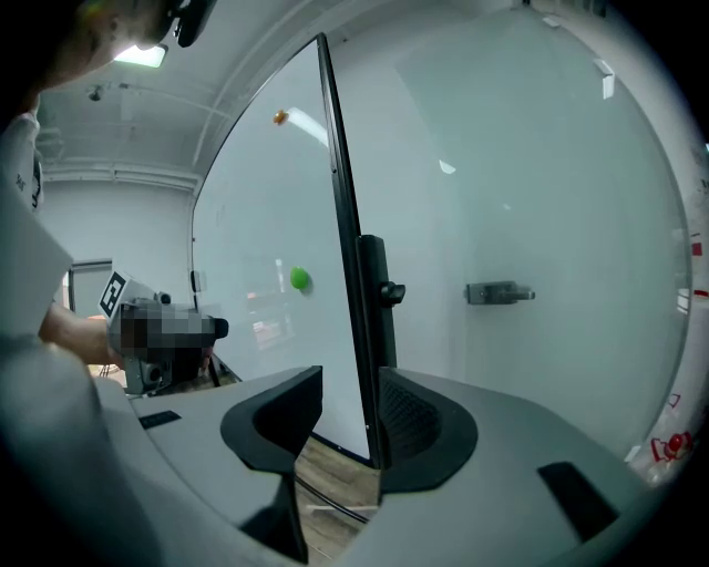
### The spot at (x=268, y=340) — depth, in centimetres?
Looks like 28.6 cm.

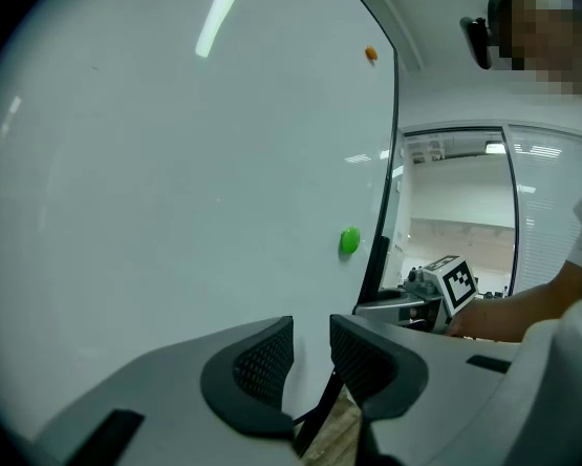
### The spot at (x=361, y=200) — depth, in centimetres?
Looks like 16.7 cm.

